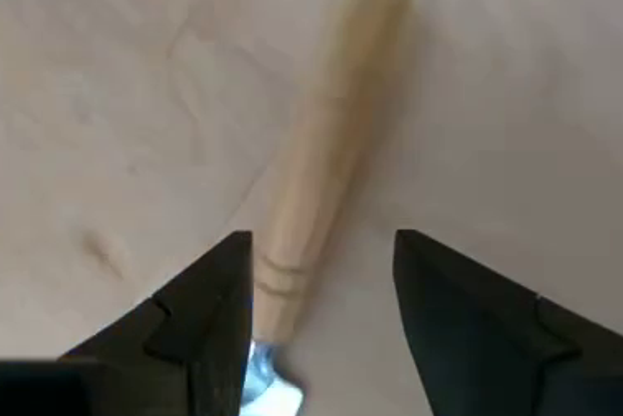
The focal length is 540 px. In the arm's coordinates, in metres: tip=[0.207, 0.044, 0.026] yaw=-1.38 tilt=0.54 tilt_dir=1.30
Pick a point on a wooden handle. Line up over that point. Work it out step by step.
Wooden handle: pixel (327, 157)
Going straight down, the gripper lands at: (364, 221)
Gap right in the image: about -0.008 m
Gap up in the image: about 0.016 m
Image right, in the arm's axes = (cos(yaw), sin(yaw)) = (cos(-1.38), sin(-1.38)) = (0.190, -0.982)
Image up, in the arm's axes = (-sin(yaw), cos(yaw)) = (0.982, 0.190)
Move = gap right * image right + gap up * image up = -0.008 * (0.190, -0.982) + 0.016 * (0.982, 0.190) = (0.014, 0.011) m
New position = tip + move = (0.207, 0.044) + (0.014, 0.011) = (0.221, 0.055) m
Length of the move = sqrt(0.014^2 + 0.011^2) = 0.018 m
Lined up already (within 0.02 m)? 0.018 < 0.02, so yes
